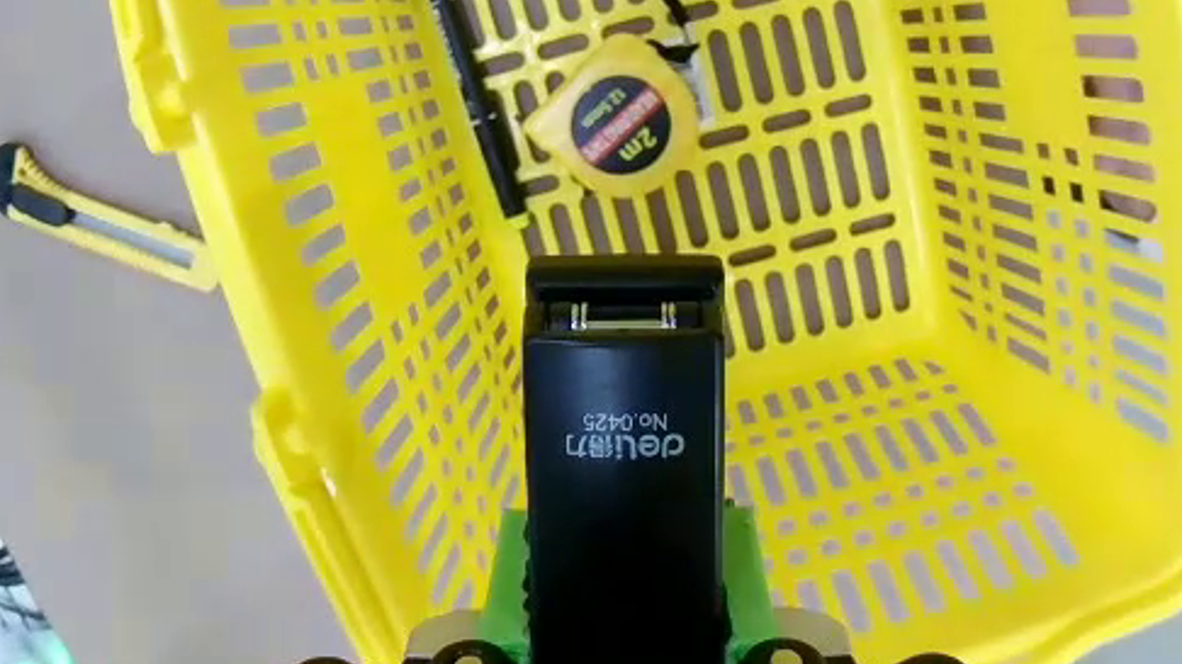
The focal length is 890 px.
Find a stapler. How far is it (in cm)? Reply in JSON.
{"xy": [623, 524], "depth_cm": 11.2}
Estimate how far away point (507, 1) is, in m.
0.351
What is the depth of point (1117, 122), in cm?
22.5
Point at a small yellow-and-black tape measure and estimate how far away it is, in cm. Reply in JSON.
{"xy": [611, 117], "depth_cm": 34.0}
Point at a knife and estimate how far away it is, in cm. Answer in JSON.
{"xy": [96, 217], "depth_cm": 36.6}
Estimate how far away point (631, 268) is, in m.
0.126
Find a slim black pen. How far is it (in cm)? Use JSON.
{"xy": [468, 66], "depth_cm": 34.4}
